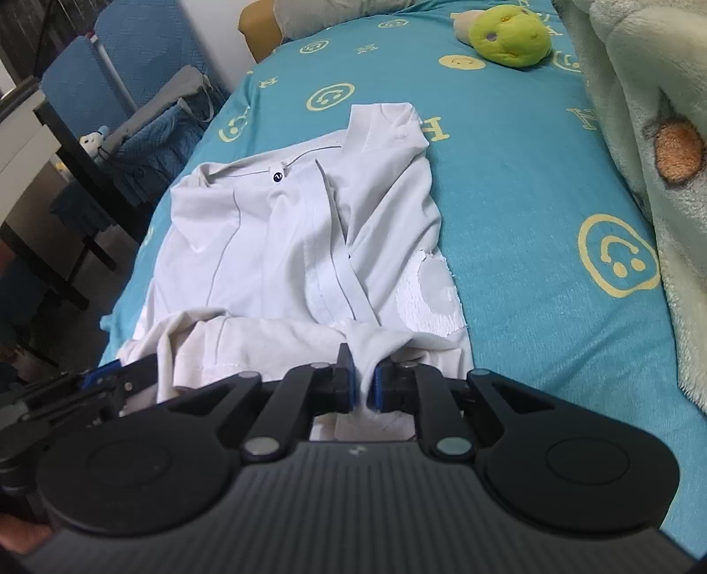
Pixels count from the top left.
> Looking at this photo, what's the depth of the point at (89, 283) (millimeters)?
1195 mm
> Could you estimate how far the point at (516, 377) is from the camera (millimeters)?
154 mm
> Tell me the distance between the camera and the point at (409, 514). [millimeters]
39 mm
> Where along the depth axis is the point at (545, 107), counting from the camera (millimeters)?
306 mm
